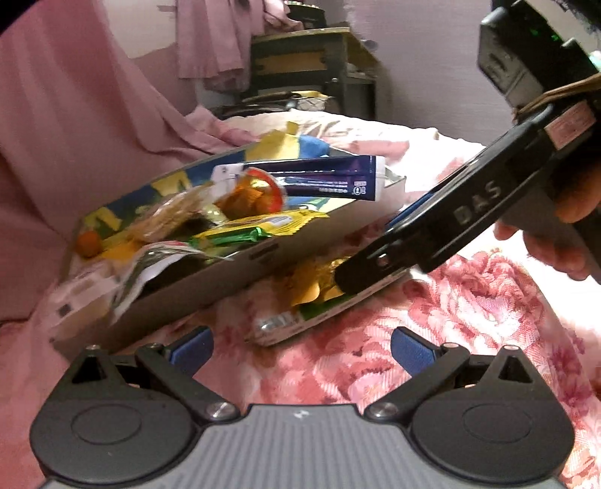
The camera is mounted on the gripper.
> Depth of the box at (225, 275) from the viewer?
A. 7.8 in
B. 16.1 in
A. 7.8 in
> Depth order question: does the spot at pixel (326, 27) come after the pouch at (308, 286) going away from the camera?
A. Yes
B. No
A. Yes
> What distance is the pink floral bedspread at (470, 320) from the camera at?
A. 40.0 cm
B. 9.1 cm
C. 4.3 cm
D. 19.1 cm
D. 19.1 cm
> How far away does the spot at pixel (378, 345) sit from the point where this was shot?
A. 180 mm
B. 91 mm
A. 180 mm
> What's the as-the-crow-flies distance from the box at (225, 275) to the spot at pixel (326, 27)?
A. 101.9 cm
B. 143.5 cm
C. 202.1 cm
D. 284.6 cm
A. 101.9 cm
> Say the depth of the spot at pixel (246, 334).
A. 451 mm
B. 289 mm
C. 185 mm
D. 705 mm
C. 185 mm
